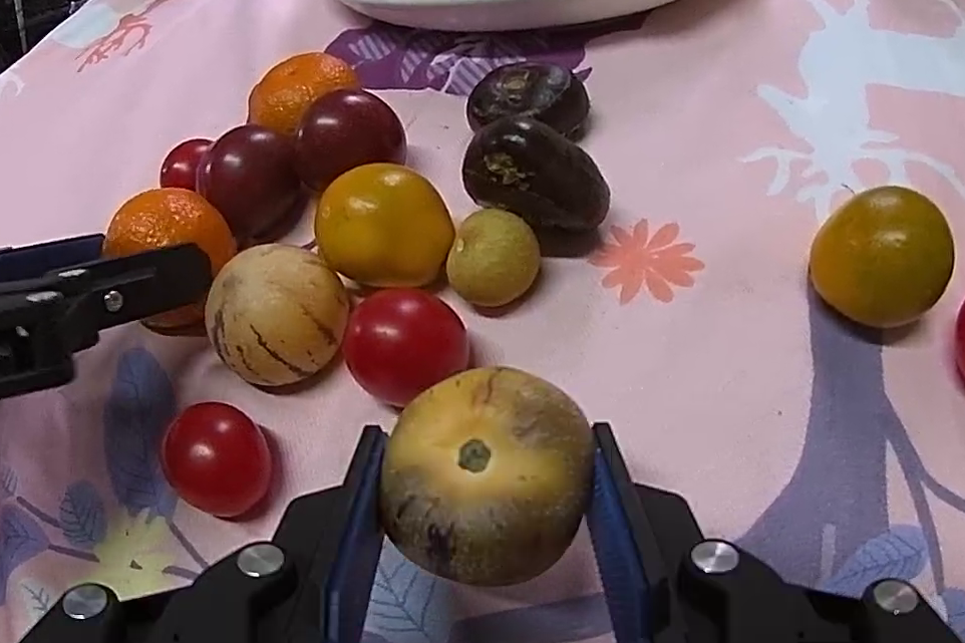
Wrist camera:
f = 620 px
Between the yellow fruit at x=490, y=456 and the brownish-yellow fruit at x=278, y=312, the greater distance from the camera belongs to the brownish-yellow fruit.
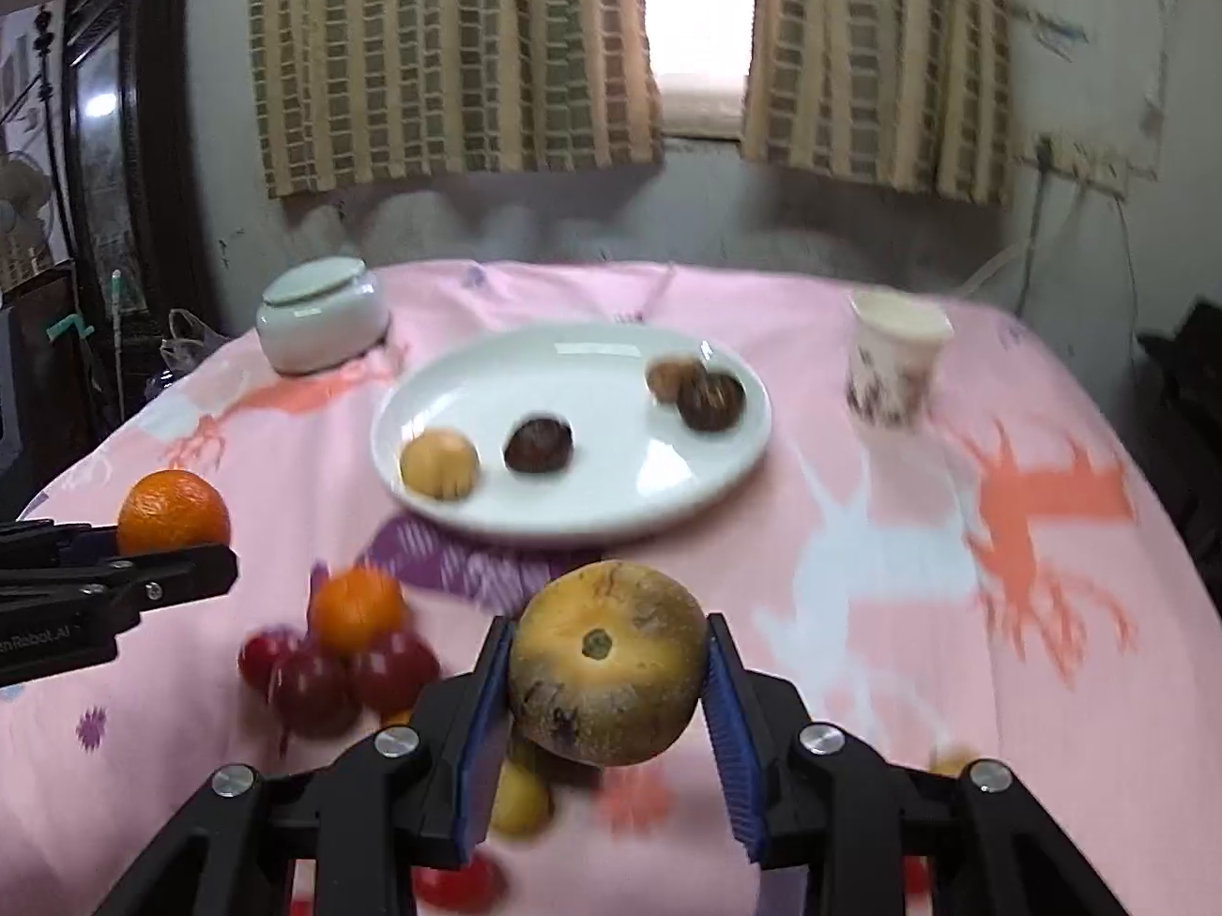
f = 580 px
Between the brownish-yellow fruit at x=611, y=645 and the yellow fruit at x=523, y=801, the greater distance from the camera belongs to the yellow fruit.
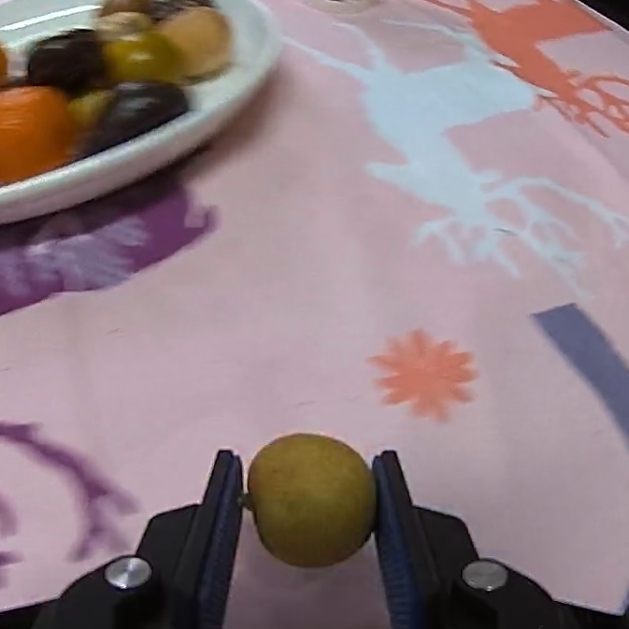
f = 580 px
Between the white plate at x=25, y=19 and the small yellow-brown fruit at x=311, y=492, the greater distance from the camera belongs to the white plate.
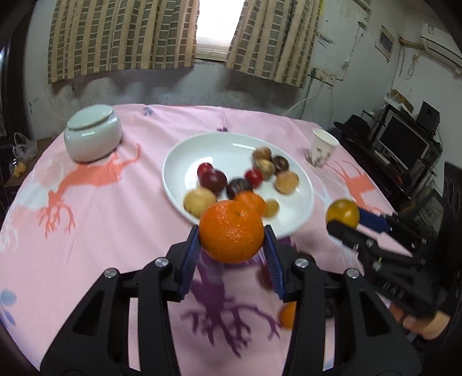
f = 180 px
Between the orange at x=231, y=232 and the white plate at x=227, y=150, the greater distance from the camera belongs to the white plate.
